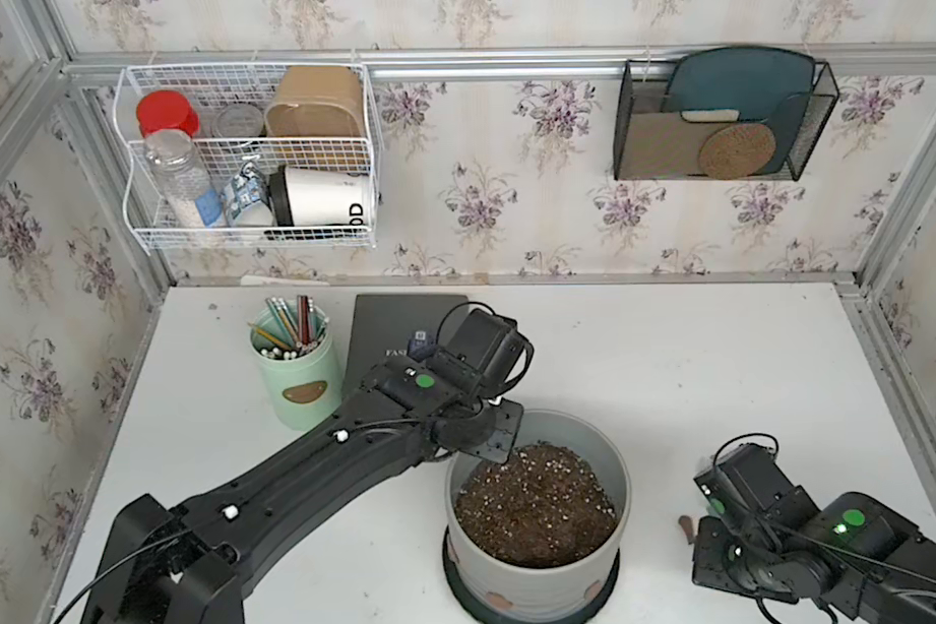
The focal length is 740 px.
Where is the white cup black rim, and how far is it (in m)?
(296, 197), 0.948 m
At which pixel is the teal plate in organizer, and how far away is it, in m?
(767, 86), 0.956 m
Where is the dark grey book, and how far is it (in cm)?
(378, 324), 111.3 cm
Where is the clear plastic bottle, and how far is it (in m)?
(175, 161), 0.859 m
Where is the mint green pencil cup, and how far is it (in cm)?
(301, 369), 92.5 cm
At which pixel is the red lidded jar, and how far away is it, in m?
(164, 108), 0.938 m
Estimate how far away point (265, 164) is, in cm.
96.3
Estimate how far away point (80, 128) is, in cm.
100.3
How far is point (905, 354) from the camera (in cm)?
120.0
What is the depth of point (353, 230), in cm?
96.2
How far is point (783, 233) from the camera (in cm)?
122.3
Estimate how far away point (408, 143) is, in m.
1.09
